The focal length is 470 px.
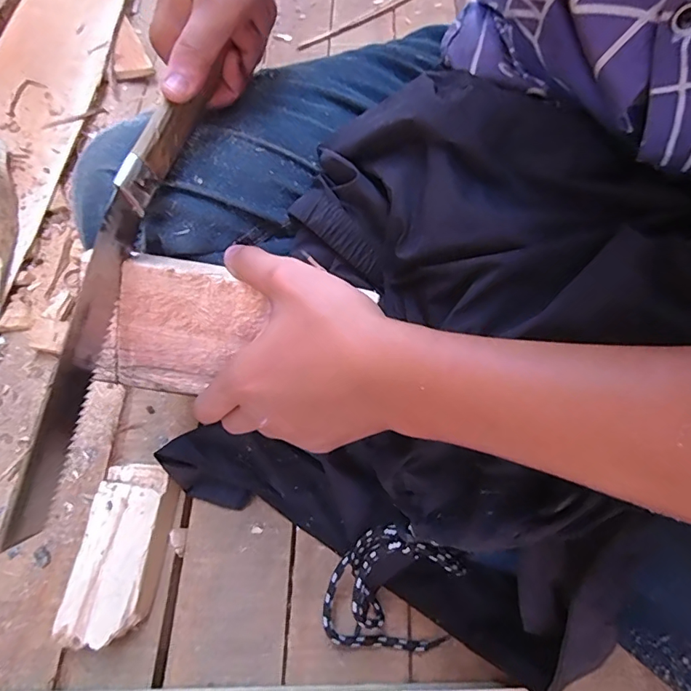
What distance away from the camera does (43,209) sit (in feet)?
1.65

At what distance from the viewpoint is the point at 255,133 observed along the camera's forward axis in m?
0.28

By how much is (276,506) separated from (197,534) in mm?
64

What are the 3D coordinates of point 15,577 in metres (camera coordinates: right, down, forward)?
(-0.251, 0.176, 0.361)

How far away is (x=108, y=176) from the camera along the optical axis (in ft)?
0.89

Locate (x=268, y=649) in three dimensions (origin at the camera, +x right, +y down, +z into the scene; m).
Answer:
(-0.055, 0.217, 0.339)

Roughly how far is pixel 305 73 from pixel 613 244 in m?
0.23

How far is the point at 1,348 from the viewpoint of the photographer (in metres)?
0.44

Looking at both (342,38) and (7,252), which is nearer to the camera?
(7,252)

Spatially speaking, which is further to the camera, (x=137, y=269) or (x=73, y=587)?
(x=73, y=587)

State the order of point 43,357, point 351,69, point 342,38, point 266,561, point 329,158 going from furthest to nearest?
point 342,38, point 43,357, point 266,561, point 351,69, point 329,158

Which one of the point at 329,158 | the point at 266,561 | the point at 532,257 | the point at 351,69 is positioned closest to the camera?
the point at 532,257

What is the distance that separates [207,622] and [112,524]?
10.0 cm

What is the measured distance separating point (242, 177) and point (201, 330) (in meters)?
0.09

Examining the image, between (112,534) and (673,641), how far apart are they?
0.34 metres

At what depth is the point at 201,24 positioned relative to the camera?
0.24 m

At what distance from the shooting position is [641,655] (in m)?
0.21

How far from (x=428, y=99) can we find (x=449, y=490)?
0.20 metres

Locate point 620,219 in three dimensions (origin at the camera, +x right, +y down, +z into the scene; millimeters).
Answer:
(133, -61, 230)

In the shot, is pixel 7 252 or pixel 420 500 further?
pixel 7 252

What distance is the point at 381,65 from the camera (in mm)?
329

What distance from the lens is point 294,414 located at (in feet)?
0.82

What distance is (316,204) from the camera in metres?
0.26
